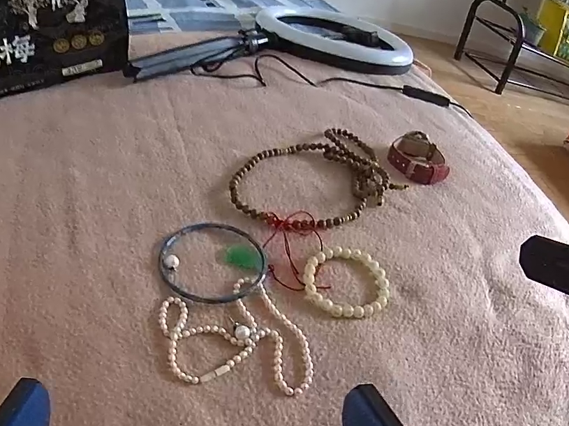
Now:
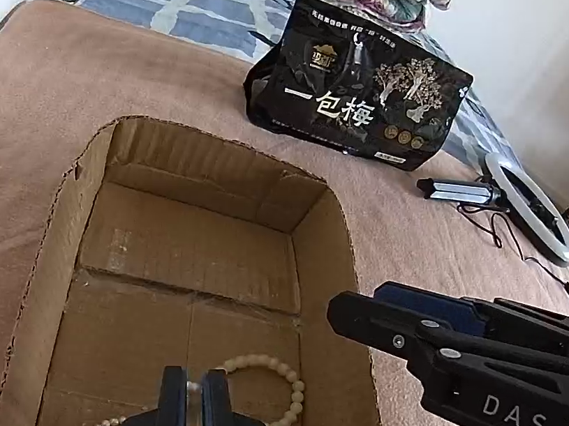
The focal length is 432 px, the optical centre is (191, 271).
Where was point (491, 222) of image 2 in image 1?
[253, 66]
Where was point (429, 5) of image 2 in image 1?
out of view
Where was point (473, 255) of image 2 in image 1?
[211, 106]
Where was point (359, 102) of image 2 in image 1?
[13, 40]
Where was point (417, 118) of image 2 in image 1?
[82, 17]
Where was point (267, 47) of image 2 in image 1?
out of view
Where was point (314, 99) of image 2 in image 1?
out of view
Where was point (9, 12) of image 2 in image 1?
out of view
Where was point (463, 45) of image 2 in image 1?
out of view
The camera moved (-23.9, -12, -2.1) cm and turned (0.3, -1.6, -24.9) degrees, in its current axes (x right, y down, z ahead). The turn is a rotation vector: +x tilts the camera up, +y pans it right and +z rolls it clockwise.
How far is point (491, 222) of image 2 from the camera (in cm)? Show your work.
In image 1: (253, 66)
Lens distortion: too large to triangulate
Depth by eye ~ 50.5 cm
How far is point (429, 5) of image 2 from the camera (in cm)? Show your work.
In image 1: out of view, so can't triangulate
Depth by eye ~ 85.9 cm
